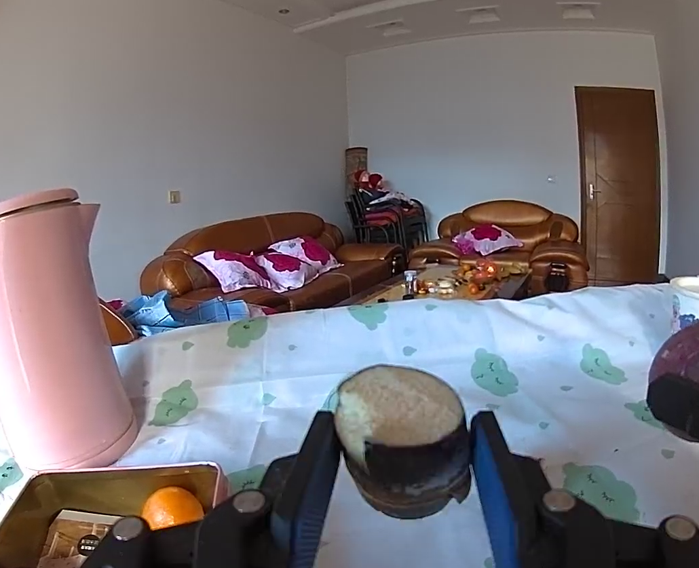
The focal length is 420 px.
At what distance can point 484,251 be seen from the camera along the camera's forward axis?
328.8cm

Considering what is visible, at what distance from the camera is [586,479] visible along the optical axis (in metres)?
0.218

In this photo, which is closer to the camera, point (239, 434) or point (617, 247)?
point (239, 434)

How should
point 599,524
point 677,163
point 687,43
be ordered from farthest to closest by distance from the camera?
point 677,163, point 687,43, point 599,524

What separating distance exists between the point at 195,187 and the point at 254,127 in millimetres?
873

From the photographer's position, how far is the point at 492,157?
4.008m

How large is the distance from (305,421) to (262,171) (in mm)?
3471

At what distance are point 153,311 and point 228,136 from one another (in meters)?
2.331

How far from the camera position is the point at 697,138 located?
238.3cm

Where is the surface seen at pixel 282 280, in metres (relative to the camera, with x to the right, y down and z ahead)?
(-0.431, -0.025, 2.656)

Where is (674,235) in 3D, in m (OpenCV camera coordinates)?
(3.129, -0.558, 3.130)

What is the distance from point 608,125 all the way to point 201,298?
3.983m

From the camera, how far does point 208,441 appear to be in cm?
31.6

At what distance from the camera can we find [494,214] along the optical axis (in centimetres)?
372.7

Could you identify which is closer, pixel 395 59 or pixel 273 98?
pixel 273 98

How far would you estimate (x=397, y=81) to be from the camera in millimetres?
4329

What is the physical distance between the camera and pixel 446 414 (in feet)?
0.339

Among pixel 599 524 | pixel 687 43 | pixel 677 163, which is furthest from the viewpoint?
pixel 677 163

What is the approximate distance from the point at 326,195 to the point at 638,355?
4.181 metres

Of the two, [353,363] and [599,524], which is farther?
[353,363]

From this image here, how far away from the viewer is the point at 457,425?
0.326 feet

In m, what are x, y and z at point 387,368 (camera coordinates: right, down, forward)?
(0.011, 0.025, 0.122)

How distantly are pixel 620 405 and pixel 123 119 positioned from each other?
116.33 inches
